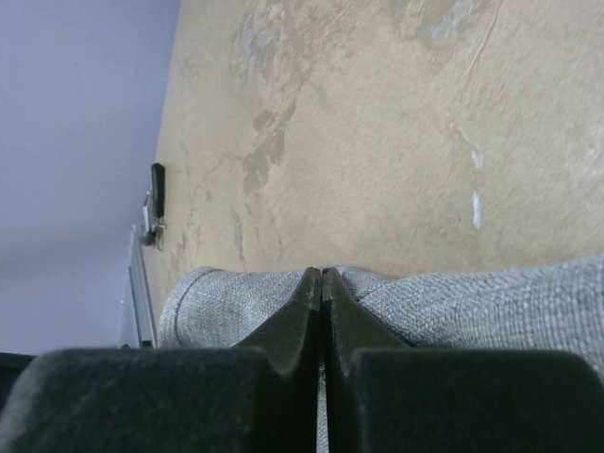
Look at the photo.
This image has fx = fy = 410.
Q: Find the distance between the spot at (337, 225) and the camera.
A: ~0.167 m.
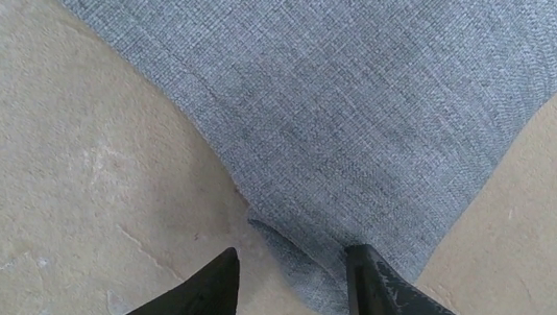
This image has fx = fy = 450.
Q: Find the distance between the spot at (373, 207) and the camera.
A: ~0.138 m.
